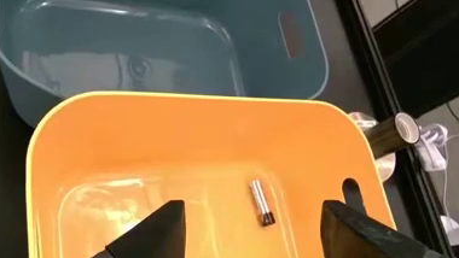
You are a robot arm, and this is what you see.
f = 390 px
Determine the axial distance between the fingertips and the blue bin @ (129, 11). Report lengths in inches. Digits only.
14.3
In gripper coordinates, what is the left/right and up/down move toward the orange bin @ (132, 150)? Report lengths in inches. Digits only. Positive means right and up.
[-3.1, -2.6]
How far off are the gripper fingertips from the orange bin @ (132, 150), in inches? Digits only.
9.9
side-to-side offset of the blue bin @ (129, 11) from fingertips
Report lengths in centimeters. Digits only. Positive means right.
-10.0
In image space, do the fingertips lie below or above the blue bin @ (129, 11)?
below
